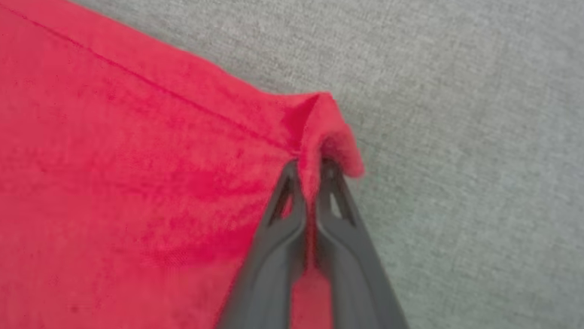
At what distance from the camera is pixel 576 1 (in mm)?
139

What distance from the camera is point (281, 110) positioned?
123 mm

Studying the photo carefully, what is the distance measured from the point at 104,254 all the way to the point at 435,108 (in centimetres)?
12.6

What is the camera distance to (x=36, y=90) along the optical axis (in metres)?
0.129

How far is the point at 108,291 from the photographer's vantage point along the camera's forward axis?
0.125 meters

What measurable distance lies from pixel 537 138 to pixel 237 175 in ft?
0.366

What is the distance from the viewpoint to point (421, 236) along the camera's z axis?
12.9cm

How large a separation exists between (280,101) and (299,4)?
0.041 meters

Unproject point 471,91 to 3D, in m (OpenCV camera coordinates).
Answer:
(0.067, -0.027, 0.133)

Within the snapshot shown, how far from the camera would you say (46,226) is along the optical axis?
4.97 inches

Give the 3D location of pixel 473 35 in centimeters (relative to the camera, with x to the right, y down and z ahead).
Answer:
(6.9, -5.0, 13.6)

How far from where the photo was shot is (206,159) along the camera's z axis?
126 mm

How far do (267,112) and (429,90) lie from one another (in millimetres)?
60

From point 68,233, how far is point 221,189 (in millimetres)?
54

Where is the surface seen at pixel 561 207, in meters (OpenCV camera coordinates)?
(0.100, 0.016, 0.131)

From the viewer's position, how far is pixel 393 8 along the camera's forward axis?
0.135m

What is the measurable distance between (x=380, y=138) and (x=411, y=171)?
1.6 cm

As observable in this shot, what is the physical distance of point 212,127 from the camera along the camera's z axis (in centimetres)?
12.7
